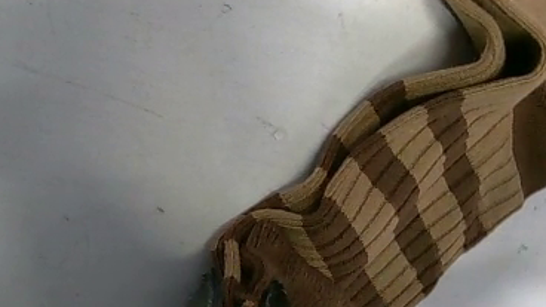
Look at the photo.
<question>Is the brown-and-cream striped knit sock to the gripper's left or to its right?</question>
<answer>right</answer>
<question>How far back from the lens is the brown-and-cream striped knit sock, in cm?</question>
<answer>17.2</answer>
